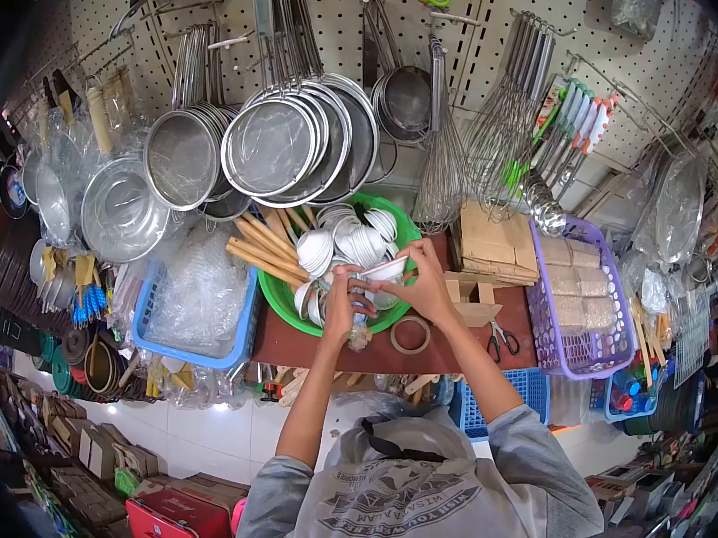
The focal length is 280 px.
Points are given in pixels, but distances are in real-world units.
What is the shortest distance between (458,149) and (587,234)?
57.3 centimetres

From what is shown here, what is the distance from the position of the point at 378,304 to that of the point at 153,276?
1.806 ft

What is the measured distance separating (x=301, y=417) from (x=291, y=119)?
1.366 ft

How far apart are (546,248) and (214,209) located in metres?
0.778

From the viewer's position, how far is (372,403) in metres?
0.928

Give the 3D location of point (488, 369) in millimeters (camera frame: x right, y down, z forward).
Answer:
(205, 161, 383)

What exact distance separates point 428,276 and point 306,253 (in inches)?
9.73

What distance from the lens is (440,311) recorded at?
0.411 meters

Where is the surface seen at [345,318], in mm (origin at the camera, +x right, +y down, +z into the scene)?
(-22, 76, 425)

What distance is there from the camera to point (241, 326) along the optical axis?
48.8 cm

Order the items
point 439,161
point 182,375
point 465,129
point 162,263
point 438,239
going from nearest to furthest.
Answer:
point 465,129 < point 439,161 < point 162,263 < point 438,239 < point 182,375

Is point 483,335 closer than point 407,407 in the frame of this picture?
Yes

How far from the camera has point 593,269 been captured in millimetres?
579

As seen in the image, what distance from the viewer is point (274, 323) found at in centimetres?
62.9

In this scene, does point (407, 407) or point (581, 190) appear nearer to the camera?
point (581, 190)

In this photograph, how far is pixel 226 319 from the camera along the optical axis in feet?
1.596

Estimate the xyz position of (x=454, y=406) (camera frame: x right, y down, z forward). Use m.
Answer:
(0.347, 0.509, 0.885)

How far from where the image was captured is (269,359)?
61.2cm

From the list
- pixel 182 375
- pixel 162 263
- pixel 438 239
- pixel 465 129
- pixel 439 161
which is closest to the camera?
pixel 465 129

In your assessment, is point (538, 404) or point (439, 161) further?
point (538, 404)

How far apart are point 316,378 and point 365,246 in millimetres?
269

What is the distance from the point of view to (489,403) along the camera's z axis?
37.5 centimetres

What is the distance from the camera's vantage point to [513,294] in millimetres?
662
